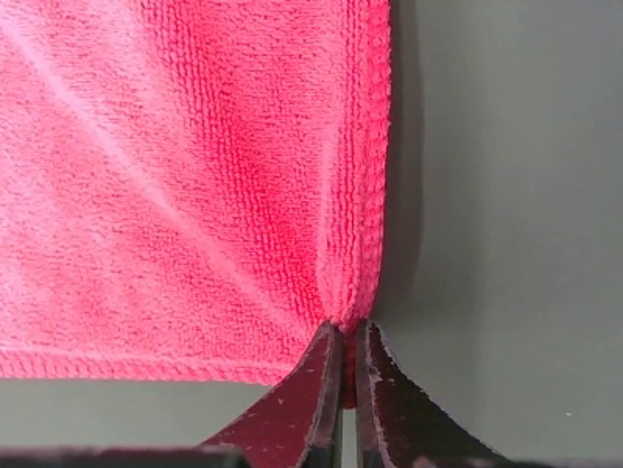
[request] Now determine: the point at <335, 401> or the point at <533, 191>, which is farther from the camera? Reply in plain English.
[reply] It would be the point at <533, 191>.
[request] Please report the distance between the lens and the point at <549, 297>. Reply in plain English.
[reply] Estimated at 13.9 cm.
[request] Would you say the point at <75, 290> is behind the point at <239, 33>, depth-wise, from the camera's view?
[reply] yes
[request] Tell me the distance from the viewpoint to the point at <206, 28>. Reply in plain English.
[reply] Close to 14.7 cm.
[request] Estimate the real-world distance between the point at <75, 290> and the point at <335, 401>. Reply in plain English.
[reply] My estimate is 10.3 cm.
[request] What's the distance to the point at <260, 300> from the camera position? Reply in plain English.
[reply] I'd estimate 15.6 cm.
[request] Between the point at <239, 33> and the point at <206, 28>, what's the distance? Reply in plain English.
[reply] I get 0.8 cm.
